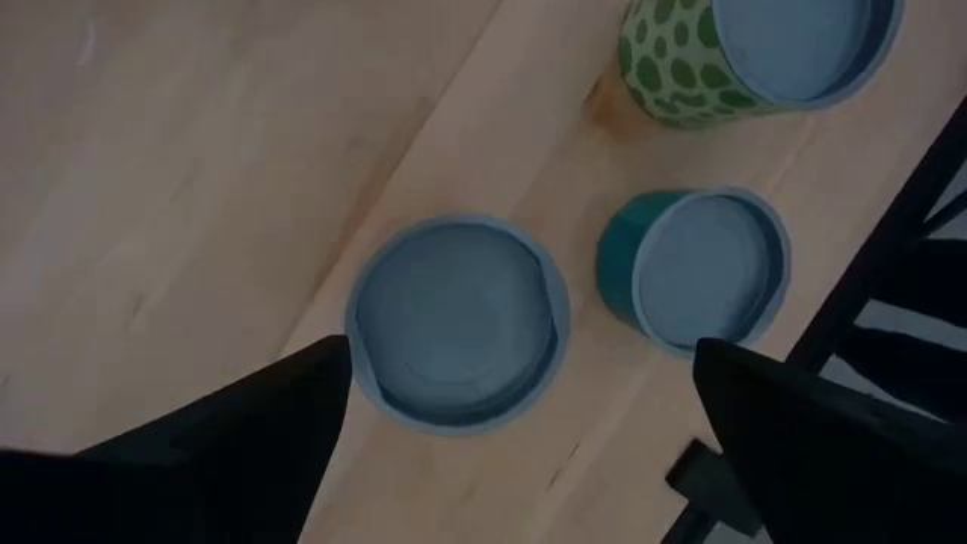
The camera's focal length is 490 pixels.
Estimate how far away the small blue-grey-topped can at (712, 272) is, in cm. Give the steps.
Real size ≈ 7.2 cm
Endpoints: (597, 276), (789, 270)
Size in the image = √((789 − 597)² + (276 − 270)²) = 192 px
Distance from the camera = focal length × real size / size in the image = 490 × 7.2 / 192 = 18.4 cm
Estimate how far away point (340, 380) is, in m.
0.099
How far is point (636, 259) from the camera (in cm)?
17.5
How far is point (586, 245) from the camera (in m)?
0.205
